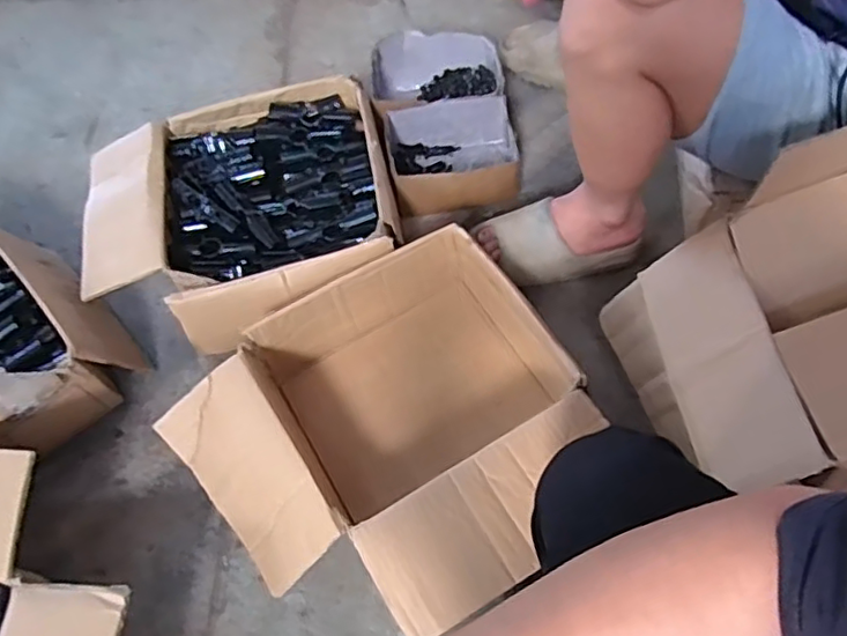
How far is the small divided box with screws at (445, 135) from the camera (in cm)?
108.4
